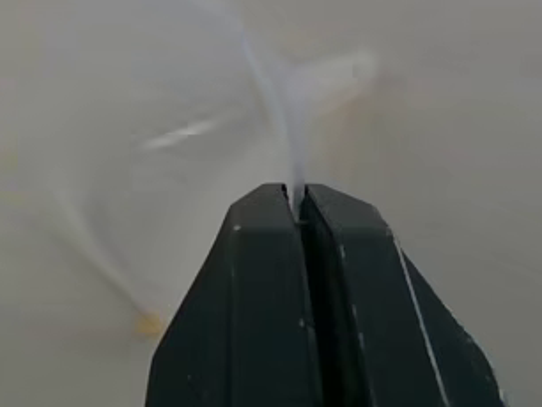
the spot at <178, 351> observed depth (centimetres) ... 6.5
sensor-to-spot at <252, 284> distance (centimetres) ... 6.9
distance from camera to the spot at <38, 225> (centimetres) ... 15.5
